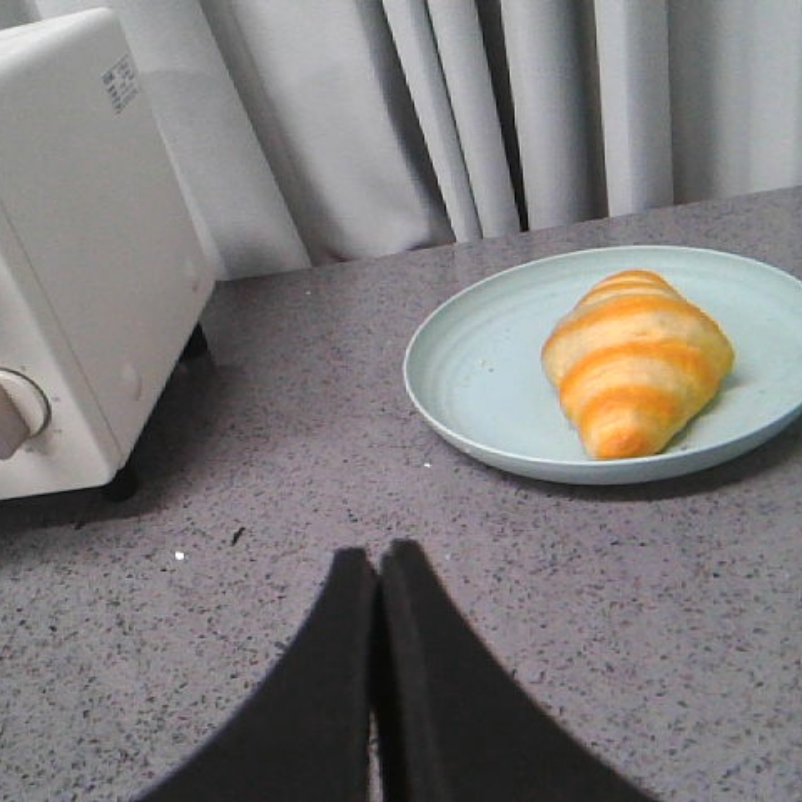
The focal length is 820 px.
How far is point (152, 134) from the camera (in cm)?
48.0
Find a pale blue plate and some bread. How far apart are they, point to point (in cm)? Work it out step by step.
Pale blue plate: pixel (477, 385), depth ≈ 43.8 cm
Bread: pixel (637, 358), depth ≈ 35.5 cm
Difference across the image ≈ 6.1 cm
Depth difference = 43.8 - 35.5 = 8.3 cm
Distance = √(difference across the image² + depth difference²) = √(6.1² + 8.3²) = 10.3 cm
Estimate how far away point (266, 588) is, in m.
0.347
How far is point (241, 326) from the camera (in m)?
0.569
